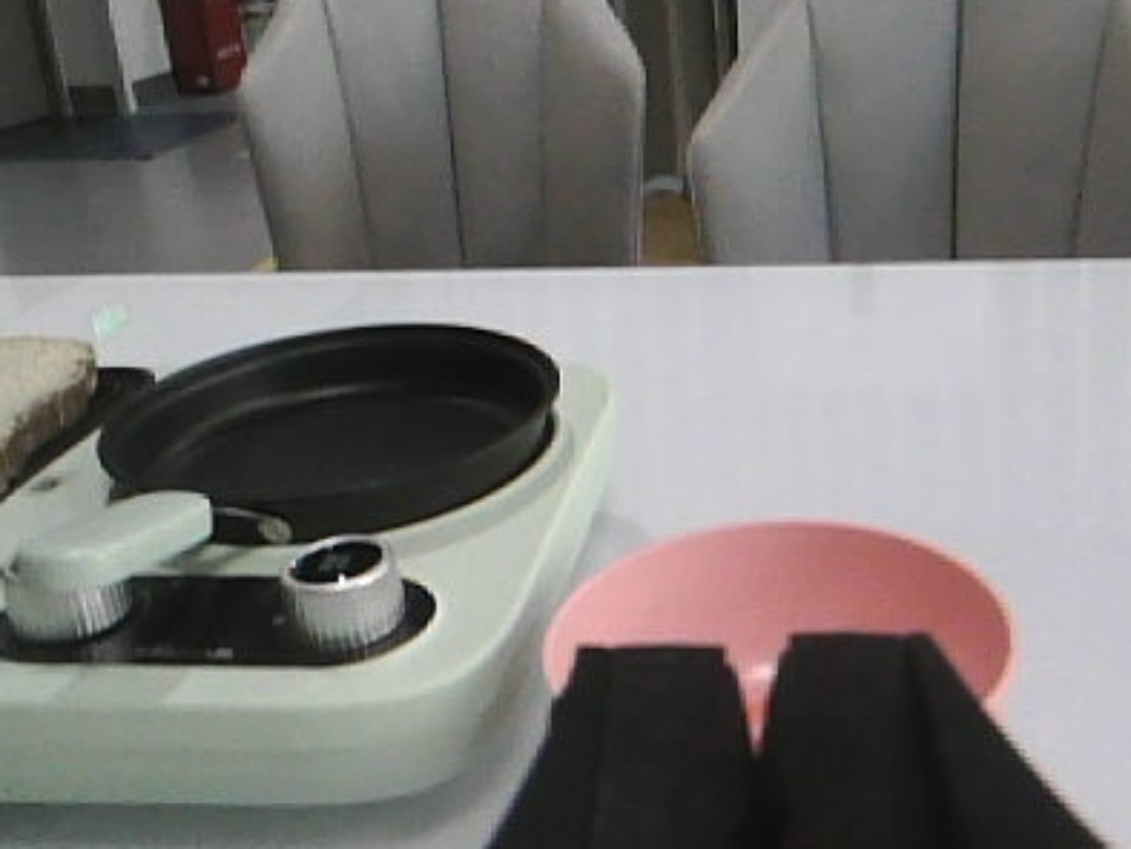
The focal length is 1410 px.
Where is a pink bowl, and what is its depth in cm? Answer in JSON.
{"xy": [742, 589], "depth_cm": 44.9}
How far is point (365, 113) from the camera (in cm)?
178.4
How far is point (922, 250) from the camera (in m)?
1.370
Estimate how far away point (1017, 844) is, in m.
0.084
